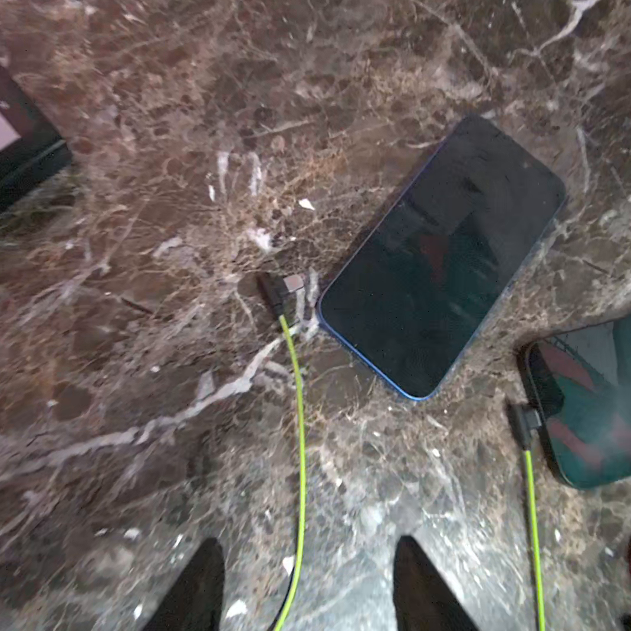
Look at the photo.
For a two-finger grasp, how wide is the blue-edged phone?
[A] 7 cm
[B] 4 cm
[A] 7 cm
In this picture, how far from the camera is the blue-edged phone?
[A] 20 cm
[B] 3 cm
[C] 11 cm
[D] 6 cm
[A] 20 cm
